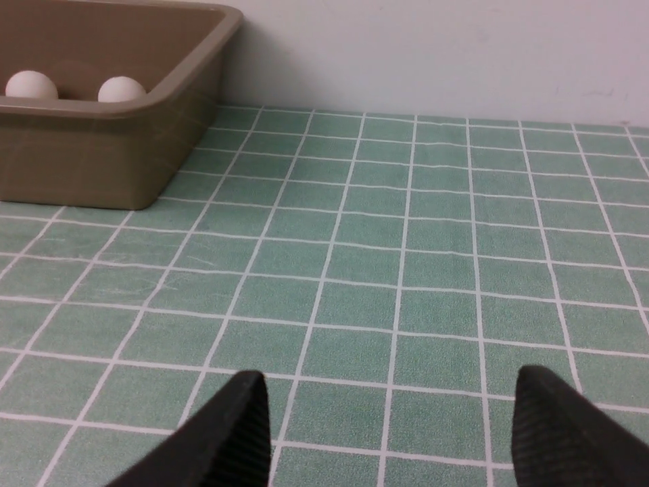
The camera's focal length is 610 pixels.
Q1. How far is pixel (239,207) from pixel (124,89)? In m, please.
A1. About 0.172 m.

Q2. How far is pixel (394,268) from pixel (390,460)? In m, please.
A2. About 0.141 m.

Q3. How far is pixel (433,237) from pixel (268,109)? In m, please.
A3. About 0.247 m.

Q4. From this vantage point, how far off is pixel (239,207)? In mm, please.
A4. About 449 mm.

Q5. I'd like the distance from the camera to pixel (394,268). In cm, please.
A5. About 38.8 cm.

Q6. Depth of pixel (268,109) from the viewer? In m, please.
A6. About 0.587 m.

